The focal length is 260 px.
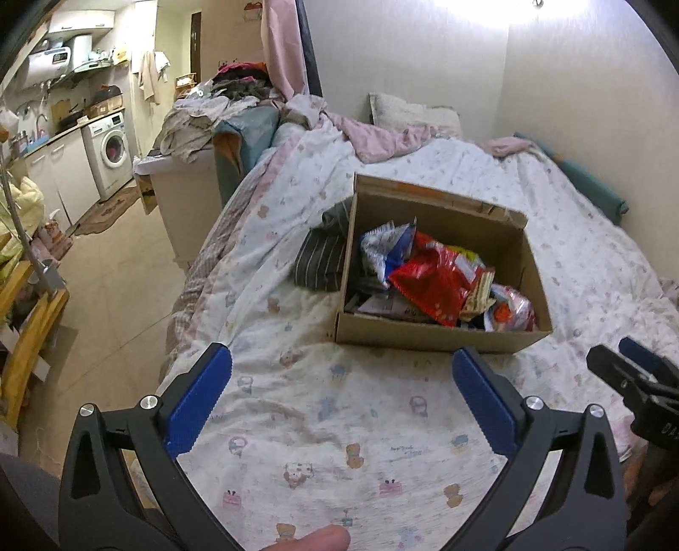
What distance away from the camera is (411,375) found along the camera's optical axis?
292 millimetres

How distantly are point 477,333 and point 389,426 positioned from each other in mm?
138

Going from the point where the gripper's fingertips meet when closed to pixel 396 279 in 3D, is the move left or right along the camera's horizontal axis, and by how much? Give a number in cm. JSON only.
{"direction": "right", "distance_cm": 6.3}

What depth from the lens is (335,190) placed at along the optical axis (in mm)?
626

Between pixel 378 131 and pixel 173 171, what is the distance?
2.535 feet

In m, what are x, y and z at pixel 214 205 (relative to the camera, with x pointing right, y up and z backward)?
(-0.415, 0.218, -0.766)

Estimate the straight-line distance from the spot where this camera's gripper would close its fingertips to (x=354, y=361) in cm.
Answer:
18.4

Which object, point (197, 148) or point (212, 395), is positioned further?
point (197, 148)

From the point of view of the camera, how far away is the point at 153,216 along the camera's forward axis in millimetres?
1443

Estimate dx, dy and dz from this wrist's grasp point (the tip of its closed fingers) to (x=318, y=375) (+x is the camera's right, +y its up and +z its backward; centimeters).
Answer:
(-2.4, -8.1, -14.6)

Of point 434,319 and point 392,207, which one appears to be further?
point 392,207

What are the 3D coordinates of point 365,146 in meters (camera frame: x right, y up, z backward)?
(0.087, 0.445, -0.847)

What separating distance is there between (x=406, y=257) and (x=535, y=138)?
161.7cm

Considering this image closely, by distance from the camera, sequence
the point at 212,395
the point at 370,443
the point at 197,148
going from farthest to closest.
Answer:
the point at 197,148, the point at 370,443, the point at 212,395

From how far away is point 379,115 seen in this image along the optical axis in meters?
1.36

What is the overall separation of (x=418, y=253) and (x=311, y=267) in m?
0.16

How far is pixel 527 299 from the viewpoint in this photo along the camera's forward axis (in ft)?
1.03

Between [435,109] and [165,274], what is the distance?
1862 millimetres

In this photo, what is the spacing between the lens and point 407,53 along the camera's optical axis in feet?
3.95

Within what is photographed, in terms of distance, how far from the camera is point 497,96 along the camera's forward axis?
1.35 metres

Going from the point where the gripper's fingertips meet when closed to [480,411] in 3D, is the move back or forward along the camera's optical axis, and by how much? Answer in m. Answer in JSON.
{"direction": "back", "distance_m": 0.053}

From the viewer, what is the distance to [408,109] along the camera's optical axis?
137.3cm

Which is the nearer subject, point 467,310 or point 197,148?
point 467,310

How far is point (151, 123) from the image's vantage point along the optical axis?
201.4cm

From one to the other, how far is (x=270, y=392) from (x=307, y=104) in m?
0.92

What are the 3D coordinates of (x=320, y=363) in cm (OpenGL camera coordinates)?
(-2.4, -10.4, -28.6)

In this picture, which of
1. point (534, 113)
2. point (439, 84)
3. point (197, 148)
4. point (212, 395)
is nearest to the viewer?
point (212, 395)
